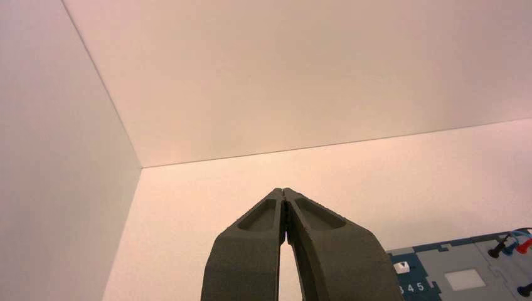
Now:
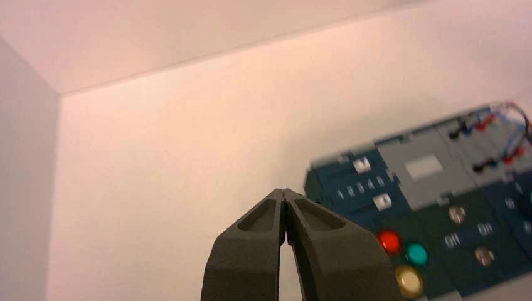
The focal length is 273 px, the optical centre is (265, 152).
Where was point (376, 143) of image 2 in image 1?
[414, 247]
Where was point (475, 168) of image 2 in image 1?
[520, 290]
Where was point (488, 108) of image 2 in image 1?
[526, 231]
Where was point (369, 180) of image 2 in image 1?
[409, 285]
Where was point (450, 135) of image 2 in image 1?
[490, 252]
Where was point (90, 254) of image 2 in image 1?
out of view
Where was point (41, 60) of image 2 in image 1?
[141, 140]
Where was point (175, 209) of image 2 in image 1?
hidden
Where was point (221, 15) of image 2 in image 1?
[283, 124]
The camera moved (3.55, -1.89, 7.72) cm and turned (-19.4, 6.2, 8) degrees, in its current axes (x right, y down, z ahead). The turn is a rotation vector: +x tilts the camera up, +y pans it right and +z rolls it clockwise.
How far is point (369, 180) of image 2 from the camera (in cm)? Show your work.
In image 1: (409, 285)
Lens distortion: small
Corrected for the turn = (409, 285) rotated by (19.4, -6.2, -8) degrees = (372, 164)
Disparity in y = 164 − 180 = -16 px
Pixels from centre = 164 − 152 = 12 px
Depth = (focal length × move down − pixels from centre × move ahead) ÷ disparity = (273 × (-1.89) − 12 × 7.72) ÷ (-16) = (-515.97 − 92.64) ÷ (-16) = -608.61 ÷ (-16) = 38.0 cm
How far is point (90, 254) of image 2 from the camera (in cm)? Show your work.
In image 1: out of view, so can't triangulate
Estimated depth ≈ 42.7 cm
